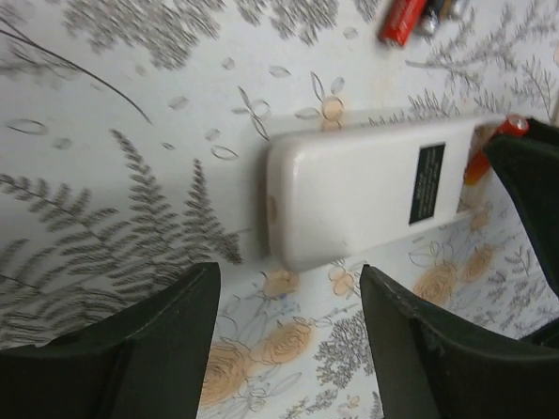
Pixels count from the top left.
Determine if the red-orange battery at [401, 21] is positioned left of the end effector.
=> no
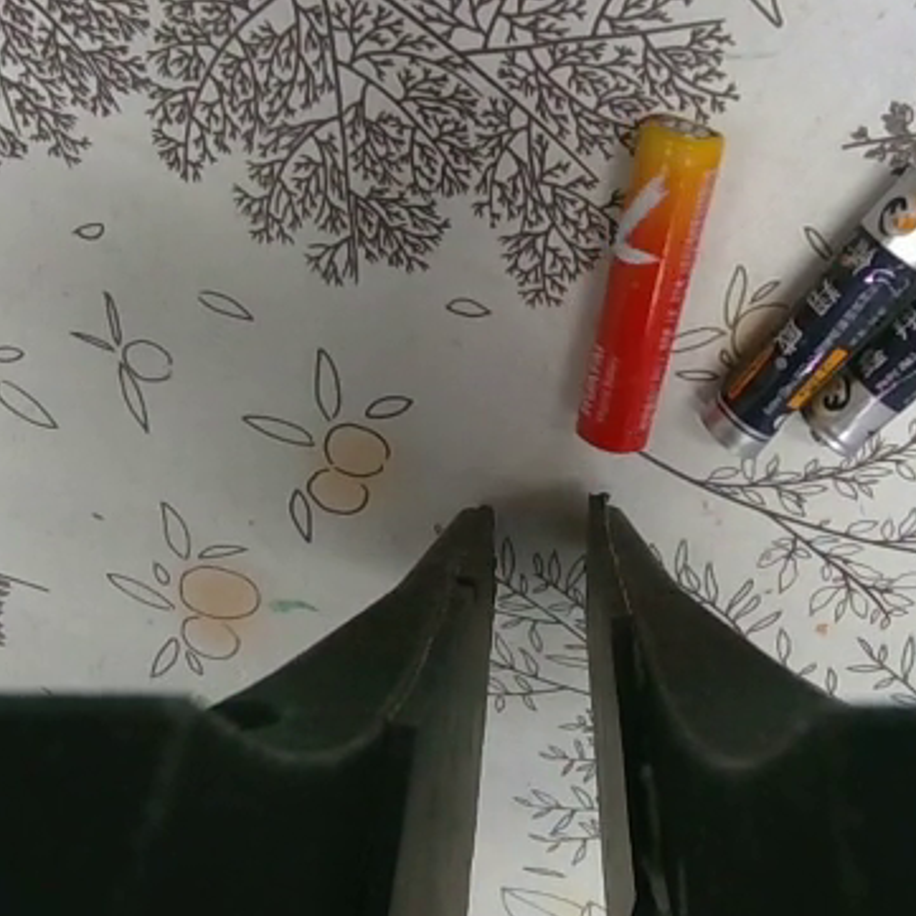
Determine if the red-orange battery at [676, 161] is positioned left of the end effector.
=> no
